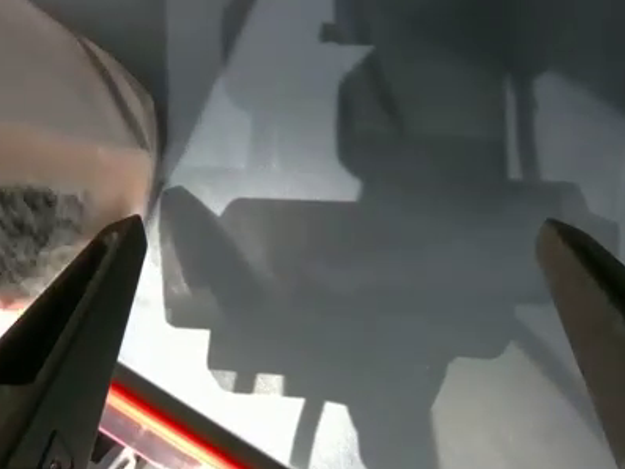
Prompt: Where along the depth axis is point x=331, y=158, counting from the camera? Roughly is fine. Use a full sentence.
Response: Point x=331, y=158 has a depth from the camera of 6 inches.

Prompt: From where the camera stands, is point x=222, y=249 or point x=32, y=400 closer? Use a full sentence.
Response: Between point x=222, y=249 and point x=32, y=400, the one that comes first in depth is point x=32, y=400.

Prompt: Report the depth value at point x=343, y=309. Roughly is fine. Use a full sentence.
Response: Along the camera's viewing axis, point x=343, y=309 is 6 inches out.

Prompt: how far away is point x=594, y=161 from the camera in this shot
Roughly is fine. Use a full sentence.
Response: The camera sees point x=594, y=161 at a depth of 5 inches.

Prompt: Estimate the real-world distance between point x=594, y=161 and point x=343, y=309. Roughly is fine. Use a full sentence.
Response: Between point x=594, y=161 and point x=343, y=309, the distance is 3 inches.

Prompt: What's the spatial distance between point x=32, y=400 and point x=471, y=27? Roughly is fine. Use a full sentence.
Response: Taking depth into account, point x=32, y=400 and point x=471, y=27 are 5 inches apart.

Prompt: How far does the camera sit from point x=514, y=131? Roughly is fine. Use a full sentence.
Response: The estimated depth of point x=514, y=131 from the camera is 6 inches.

